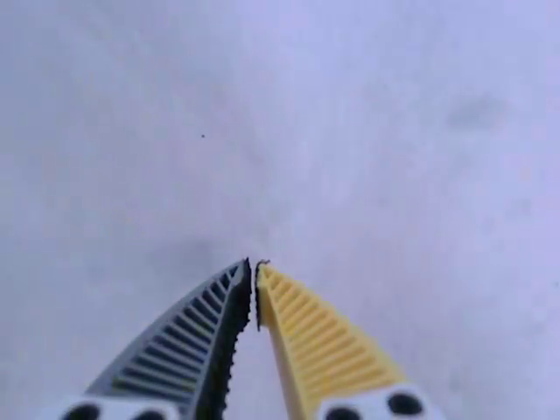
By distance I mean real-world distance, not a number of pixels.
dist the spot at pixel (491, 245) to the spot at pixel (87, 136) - 15.4 centimeters
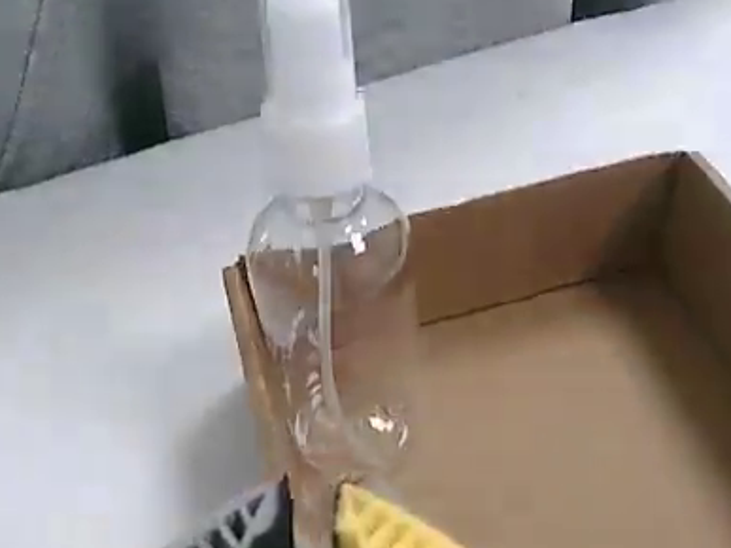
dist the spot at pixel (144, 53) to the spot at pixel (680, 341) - 26.2 centimeters
